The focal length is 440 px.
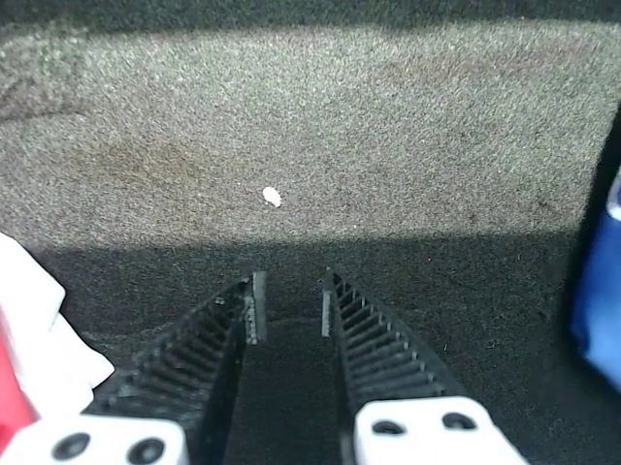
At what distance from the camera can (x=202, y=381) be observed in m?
0.091

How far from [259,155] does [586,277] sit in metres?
0.162

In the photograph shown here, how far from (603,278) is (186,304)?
191 millimetres

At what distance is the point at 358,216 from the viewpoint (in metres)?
0.211

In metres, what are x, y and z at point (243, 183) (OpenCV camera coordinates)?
(-0.027, -0.020, 0.205)

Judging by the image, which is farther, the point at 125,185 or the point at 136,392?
the point at 125,185

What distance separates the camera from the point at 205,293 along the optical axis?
214 millimetres

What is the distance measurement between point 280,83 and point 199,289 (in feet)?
0.340

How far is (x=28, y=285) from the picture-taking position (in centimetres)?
20.2

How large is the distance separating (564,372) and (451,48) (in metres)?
0.166

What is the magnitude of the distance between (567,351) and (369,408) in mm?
186

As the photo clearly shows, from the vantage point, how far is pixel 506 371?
0.219 m

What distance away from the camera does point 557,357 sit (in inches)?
8.59

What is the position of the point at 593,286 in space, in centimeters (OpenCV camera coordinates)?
(13.3, 2.8, 20.1)

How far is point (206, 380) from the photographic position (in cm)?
9.1

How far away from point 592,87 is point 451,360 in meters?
0.143

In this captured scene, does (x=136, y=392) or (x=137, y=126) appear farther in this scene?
(x=137, y=126)

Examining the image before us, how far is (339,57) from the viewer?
0.645 ft

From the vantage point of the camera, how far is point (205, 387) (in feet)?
0.292

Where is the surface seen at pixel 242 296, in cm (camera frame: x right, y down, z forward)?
(-1.6, 2.0, 12.5)

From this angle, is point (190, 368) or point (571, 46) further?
point (571, 46)
